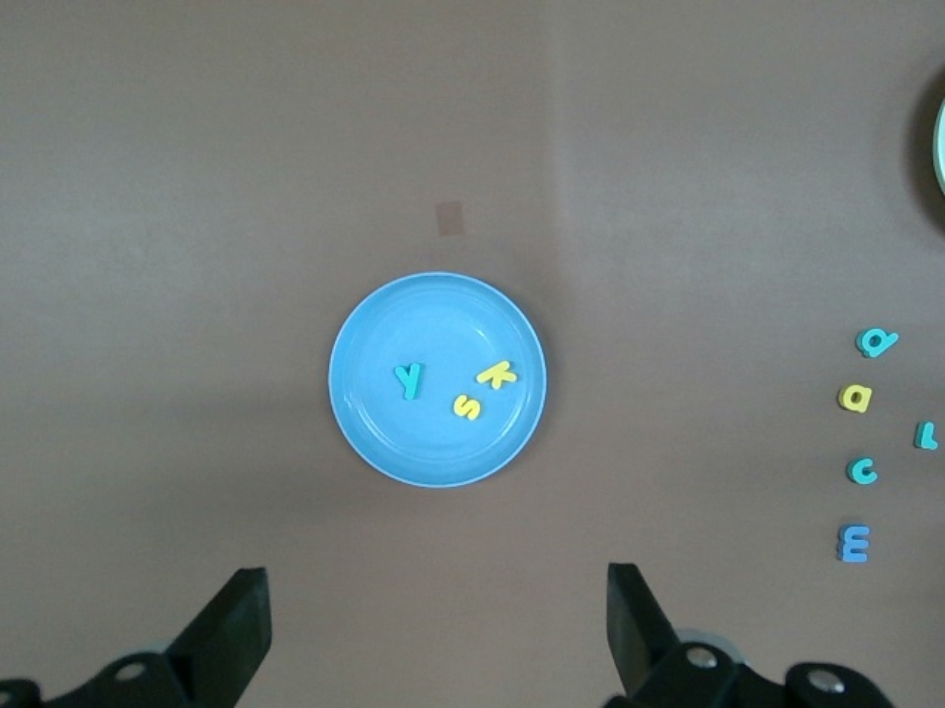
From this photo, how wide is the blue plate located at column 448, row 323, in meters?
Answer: It measures about 0.196 m.
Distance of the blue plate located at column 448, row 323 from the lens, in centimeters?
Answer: The blue plate located at column 448, row 323 sits about 53.0 cm away.
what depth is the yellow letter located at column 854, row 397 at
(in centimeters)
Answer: I'd estimate 53.9 cm.
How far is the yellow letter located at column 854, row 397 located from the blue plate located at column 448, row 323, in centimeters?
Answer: About 39.2 cm apart.
